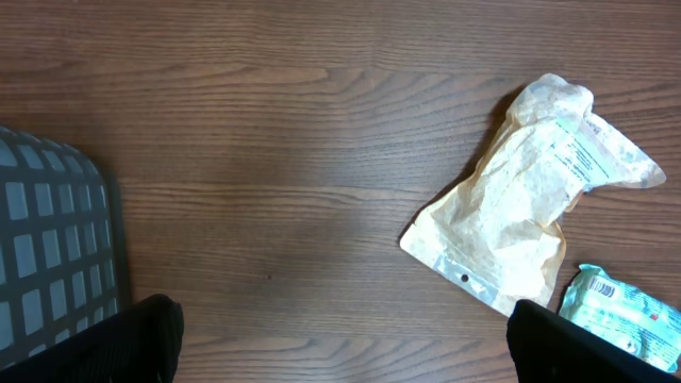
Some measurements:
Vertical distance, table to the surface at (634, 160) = 5.1 centimeters
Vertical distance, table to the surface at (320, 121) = 0.0 centimeters
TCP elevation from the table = 26.9 centimeters
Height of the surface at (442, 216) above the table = 1.7 centimeters
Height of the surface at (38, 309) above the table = 14.1 centimeters
